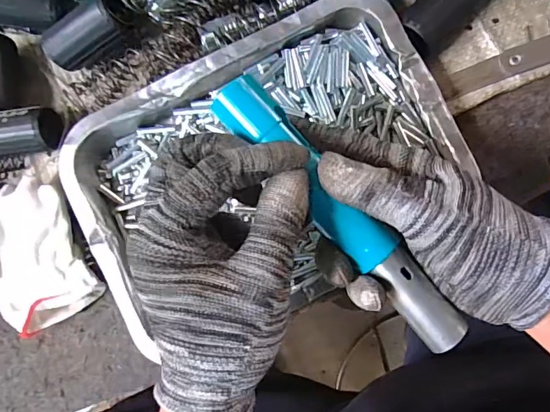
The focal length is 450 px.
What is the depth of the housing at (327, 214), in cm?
23.2
